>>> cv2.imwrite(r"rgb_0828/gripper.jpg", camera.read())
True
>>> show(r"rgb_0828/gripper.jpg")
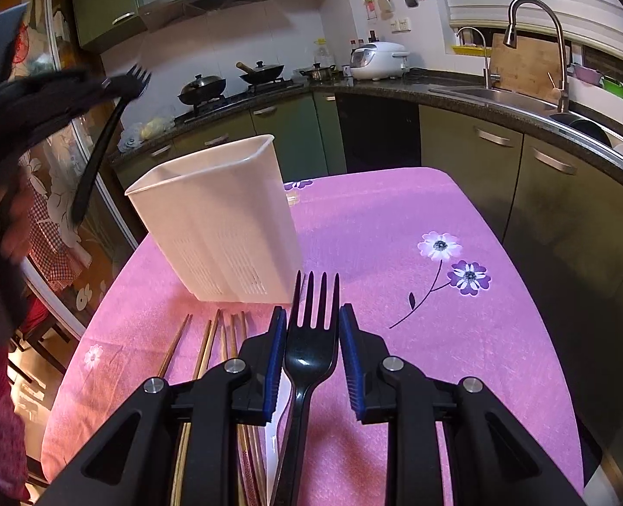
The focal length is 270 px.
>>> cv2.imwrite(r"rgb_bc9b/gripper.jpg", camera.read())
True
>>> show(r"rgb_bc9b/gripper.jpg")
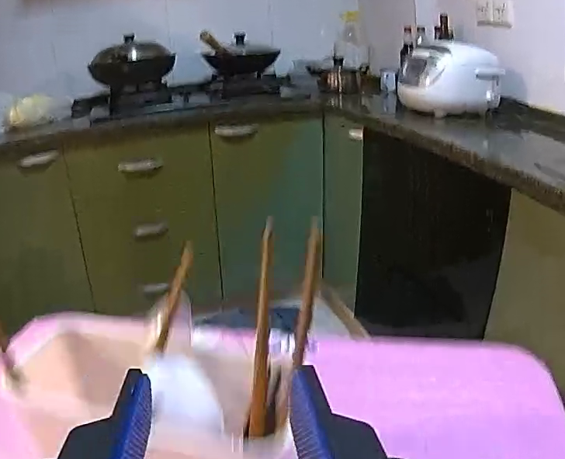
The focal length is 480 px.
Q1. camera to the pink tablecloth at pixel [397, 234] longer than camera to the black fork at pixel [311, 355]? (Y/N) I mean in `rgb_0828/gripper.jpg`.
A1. Y.

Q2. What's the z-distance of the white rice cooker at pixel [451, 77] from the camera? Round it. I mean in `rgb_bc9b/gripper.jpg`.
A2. Approx. 125 cm.

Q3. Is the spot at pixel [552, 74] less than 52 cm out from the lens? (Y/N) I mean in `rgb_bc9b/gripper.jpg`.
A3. N.

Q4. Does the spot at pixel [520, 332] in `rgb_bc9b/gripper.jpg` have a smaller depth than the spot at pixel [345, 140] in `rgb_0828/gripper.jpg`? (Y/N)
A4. Y.

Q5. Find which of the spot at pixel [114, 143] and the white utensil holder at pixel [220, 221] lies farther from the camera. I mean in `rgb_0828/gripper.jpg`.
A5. The spot at pixel [114, 143].

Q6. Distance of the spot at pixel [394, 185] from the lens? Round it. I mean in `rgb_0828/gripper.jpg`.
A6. Approx. 42 cm.

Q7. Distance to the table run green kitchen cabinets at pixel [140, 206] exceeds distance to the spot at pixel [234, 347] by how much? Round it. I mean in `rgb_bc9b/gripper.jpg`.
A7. Approx. 131 cm.

